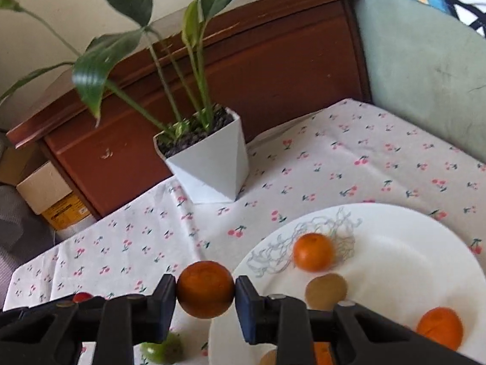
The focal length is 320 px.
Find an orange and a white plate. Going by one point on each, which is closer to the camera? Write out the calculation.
Orange: at (206, 283), depth ≈ 13.8 cm
White plate: at (403, 264), depth ≈ 20.3 cm
Compare the depths: 13.8 < 20.3
Answer: orange
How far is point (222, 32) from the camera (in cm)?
32.1
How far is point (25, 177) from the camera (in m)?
0.57
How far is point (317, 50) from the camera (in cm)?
36.8
